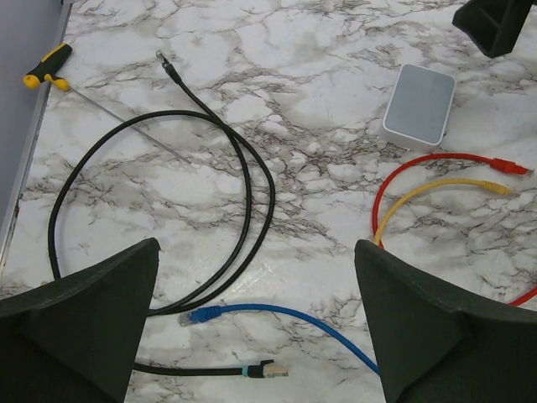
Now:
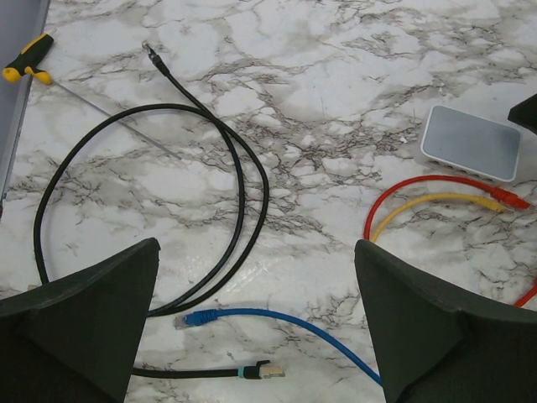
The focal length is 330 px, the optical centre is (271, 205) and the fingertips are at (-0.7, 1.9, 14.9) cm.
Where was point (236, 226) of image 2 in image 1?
[243, 229]
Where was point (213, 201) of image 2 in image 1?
[221, 204]
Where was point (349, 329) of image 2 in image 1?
[352, 331]
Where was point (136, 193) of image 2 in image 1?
[147, 195]
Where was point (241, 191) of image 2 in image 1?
[248, 195]
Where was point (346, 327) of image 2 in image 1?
[349, 329]
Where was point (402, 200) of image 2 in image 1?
[405, 205]
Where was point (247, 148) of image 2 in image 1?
[255, 153]
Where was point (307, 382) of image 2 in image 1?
[310, 382]
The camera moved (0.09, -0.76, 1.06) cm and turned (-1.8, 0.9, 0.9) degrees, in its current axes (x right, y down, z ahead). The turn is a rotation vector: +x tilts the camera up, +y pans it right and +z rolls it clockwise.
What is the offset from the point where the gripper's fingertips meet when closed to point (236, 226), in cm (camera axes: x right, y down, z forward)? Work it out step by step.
Match in image 1: (243, 229)
Lens distortion: small
With the camera's turn undone = (243, 229) rotated by (1.8, -0.9, -0.9) degrees = (238, 219)
Disparity in y = 219 - 226 = -7 px, too small to triangulate
Depth by eye ~ 35.0 cm
Right of the camera = (x - centre x) * depth / focal length = (236 - 271) * 35.0 / 330 = -3.7 cm
Down from the camera = (y - centre y) * depth / focal length = (226 - 205) * 35.0 / 330 = 2.2 cm
From the fingertips = (right, down, depth) - fingertips = (-3.7, 2.2, 35.0) - (-0.7, 1.9, 14.9) = (-3.0, 0.3, 20.1) cm
Is that point where the fingertips would close? no
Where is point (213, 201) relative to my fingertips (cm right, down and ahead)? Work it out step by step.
Match in image 1: (221, 204)
Lens distortion: small
With the camera's turn undone = (221, 204) rotated by (1.8, -0.9, -0.9) degrees = (216, 194)
Disparity in y = 194 - 201 = -7 px, too small to triangulate
Depth by eye ~ 36.7 cm
Right of the camera = (x - centre x) * depth / focal length = (213 - 271) * 36.7 / 330 = -6.5 cm
Down from the camera = (y - centre y) * depth / focal length = (201 - 205) * 36.7 / 330 = -0.4 cm
From the fingertips = (right, down, depth) - fingertips = (-6.5, -0.4, 36.7) - (-0.7, 1.9, 14.9) = (-5.8, -2.3, 21.8) cm
Is that point where the fingertips would close? no
